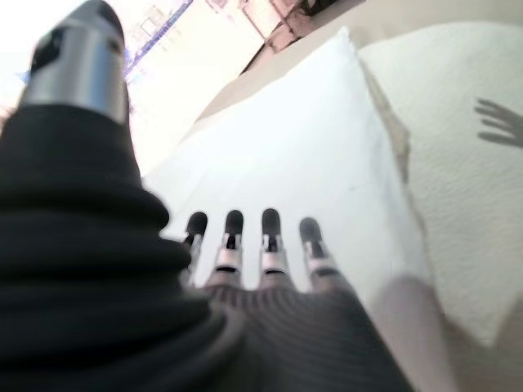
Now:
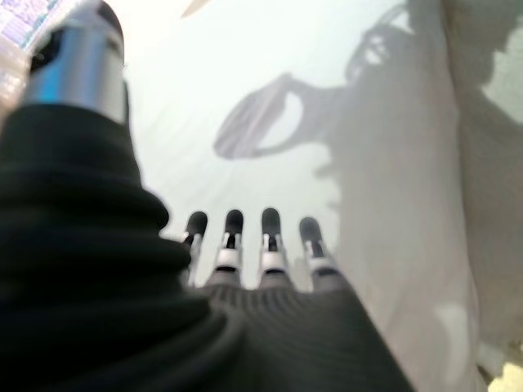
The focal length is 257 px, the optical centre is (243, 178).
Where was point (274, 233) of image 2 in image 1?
on the gripper
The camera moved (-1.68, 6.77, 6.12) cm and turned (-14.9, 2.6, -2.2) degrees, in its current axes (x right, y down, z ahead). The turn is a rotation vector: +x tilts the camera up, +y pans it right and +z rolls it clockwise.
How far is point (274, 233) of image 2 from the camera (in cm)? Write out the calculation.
In image 1: it moves with the camera, so can't triangulate
Estimated depth ≈ 14.5 cm
